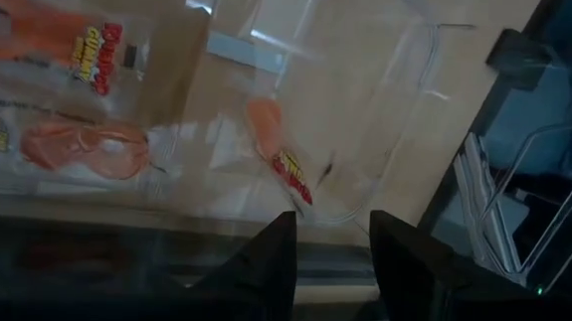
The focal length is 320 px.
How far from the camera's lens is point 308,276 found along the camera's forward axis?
207 millimetres

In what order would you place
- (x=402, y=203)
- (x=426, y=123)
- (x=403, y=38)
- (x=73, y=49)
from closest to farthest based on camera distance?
(x=73, y=49), (x=403, y=38), (x=426, y=123), (x=402, y=203)

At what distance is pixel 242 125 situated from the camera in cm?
16.7

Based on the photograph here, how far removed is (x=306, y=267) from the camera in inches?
8.18

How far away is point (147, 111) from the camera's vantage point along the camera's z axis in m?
0.15

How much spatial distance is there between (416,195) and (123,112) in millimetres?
203

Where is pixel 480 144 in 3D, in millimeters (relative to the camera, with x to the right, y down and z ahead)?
(150, -12, 241)

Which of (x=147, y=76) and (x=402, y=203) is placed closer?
(x=147, y=76)

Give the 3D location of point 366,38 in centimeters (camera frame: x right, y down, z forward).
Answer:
(4.3, -6.6, 17.3)

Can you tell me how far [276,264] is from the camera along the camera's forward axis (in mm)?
69

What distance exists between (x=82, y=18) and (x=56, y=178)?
0.07 metres

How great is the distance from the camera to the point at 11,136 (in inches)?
5.04

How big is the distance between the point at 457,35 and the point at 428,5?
1.25 inches

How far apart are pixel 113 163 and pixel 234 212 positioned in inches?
2.65

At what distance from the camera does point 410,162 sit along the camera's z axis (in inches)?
8.84

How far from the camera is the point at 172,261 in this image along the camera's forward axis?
0.552 ft

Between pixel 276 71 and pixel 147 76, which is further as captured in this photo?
pixel 276 71

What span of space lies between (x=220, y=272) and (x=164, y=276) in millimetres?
113

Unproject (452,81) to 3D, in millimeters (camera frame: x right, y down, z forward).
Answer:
(110, -52, 209)

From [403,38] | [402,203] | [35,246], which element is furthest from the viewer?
[402,203]

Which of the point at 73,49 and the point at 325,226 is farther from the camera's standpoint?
the point at 325,226

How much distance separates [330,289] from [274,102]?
0.474 ft

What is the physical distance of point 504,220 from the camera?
0.22 meters
